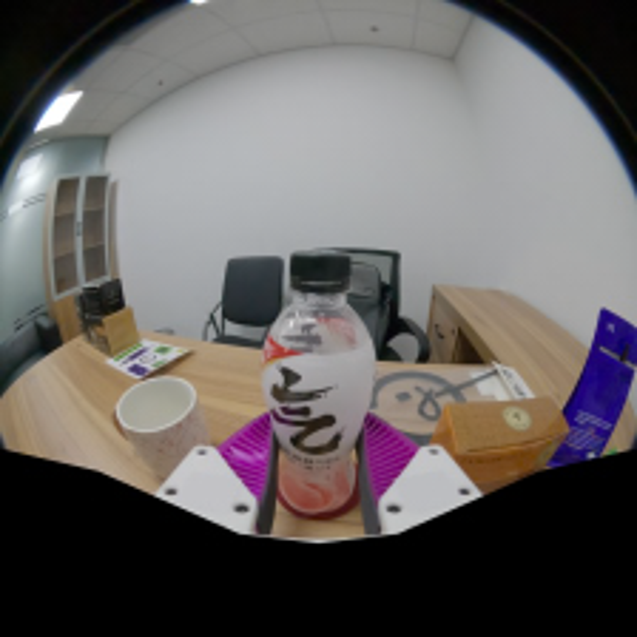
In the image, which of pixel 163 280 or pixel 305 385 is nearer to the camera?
pixel 305 385

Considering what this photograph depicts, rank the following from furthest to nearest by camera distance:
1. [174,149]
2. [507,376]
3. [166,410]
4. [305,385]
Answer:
[174,149], [507,376], [166,410], [305,385]

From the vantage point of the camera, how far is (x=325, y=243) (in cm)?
145.1

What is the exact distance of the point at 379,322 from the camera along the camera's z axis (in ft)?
3.234

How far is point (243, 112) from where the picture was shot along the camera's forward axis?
49.39 inches

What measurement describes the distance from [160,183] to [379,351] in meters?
2.106

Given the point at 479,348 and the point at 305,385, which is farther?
the point at 479,348

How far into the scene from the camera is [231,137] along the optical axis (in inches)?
52.60

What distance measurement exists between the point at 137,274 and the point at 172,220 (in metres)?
0.688

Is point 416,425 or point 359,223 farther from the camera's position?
point 359,223

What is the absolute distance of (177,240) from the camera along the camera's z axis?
1657 millimetres

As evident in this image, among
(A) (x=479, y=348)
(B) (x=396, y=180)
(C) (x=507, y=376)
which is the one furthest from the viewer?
(B) (x=396, y=180)

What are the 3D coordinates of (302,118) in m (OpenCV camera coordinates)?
(-0.104, -1.295, 1.216)

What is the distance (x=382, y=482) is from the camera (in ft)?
0.260

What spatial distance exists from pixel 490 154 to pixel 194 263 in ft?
7.102

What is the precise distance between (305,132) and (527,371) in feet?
5.387

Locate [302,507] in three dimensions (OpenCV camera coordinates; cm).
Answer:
(-1.3, 14.9, 15.2)

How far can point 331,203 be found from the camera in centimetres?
137.0

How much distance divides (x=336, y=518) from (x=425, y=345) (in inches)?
29.76

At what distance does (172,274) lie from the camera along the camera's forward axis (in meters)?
1.758

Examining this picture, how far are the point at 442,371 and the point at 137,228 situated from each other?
8.109ft

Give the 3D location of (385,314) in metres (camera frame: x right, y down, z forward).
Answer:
(0.277, -0.015, 1.015)

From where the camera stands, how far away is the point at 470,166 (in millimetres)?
1096
